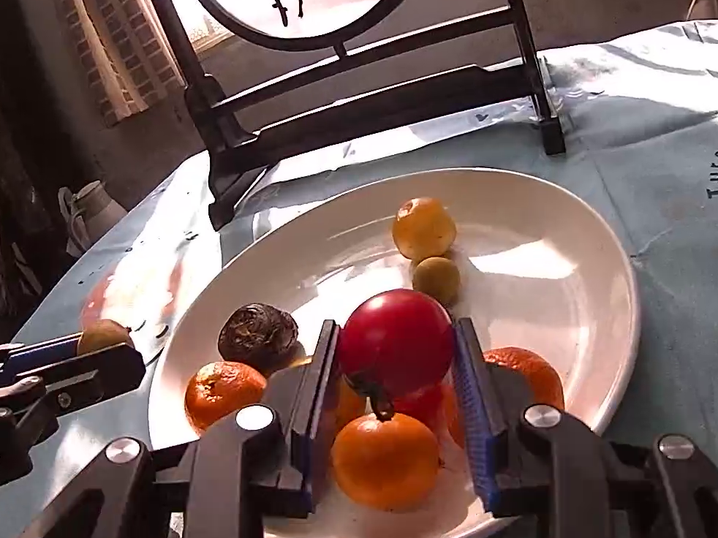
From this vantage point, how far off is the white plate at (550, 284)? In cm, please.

22.4 centimetres.

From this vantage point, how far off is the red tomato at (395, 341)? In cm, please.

10.6 centimetres.

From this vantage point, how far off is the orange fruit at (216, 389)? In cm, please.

18.1 centimetres.

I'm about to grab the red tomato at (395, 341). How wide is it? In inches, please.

1.1 inches.

